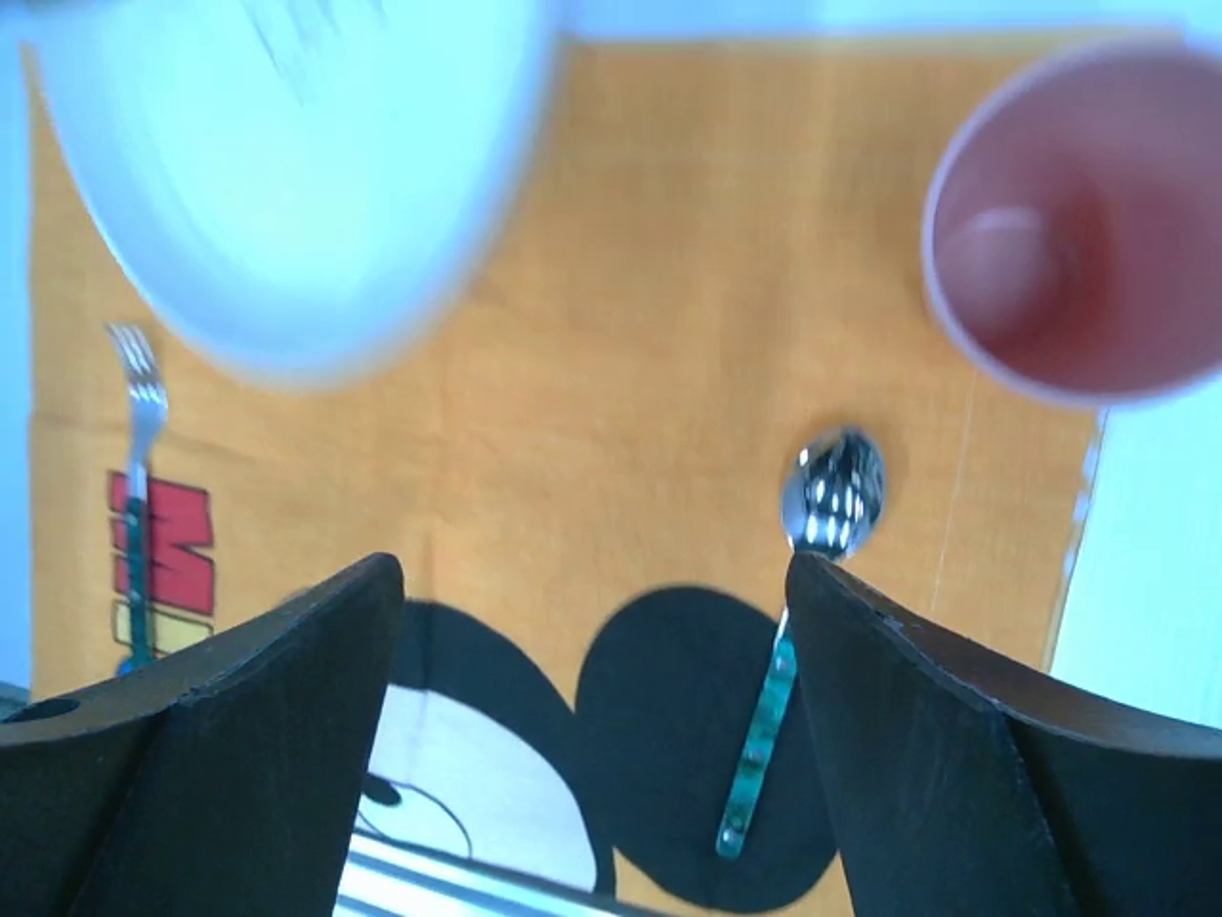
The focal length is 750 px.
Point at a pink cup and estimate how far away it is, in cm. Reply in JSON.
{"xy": [1072, 234], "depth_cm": 28.8}
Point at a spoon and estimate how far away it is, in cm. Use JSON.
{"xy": [833, 495], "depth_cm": 30.7}
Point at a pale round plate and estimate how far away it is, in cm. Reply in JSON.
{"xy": [294, 170], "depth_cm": 21.7}
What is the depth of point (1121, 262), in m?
0.262
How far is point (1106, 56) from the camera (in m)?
0.181
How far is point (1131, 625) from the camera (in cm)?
30.3
